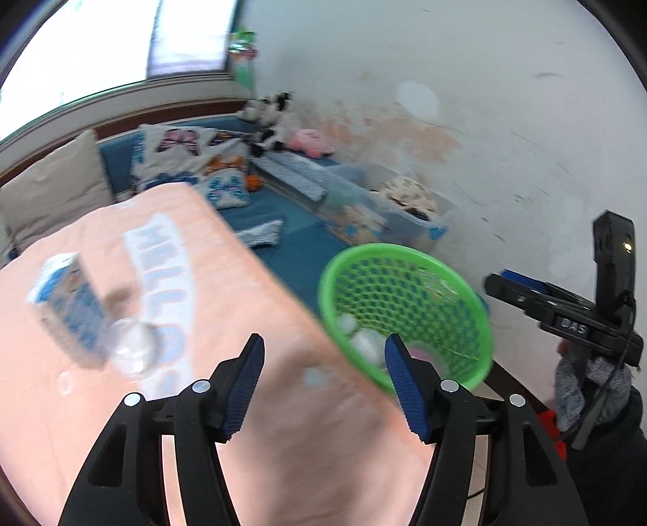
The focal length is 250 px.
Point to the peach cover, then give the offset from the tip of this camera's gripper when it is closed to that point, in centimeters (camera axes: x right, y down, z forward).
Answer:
[227, 308], offset (-10.8, 0.2, 13.7)

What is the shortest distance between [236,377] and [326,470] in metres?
0.152

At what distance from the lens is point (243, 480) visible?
141 millimetres

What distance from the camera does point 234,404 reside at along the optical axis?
0.233 feet

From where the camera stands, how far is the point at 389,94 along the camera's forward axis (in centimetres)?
80.0

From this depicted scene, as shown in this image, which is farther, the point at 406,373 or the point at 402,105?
the point at 402,105

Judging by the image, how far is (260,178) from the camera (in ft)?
3.975

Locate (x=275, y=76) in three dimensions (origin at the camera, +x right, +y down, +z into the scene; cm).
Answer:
(-29.1, -121.4, 114.5)

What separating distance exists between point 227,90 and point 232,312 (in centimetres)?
205.1

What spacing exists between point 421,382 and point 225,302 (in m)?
0.245

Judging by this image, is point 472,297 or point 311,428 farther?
point 472,297

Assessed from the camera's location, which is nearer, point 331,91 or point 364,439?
point 364,439

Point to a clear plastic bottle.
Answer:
(136, 348)

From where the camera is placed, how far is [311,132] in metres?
1.078

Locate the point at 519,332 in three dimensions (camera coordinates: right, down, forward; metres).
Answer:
(0.810, 0.235, 0.774)

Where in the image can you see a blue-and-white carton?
[65,300]

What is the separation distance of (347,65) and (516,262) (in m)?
1.108

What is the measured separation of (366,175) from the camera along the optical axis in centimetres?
103.5

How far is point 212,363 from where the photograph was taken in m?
0.216

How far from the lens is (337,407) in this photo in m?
0.206

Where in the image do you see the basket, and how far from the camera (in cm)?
[409, 259], 42.2 cm
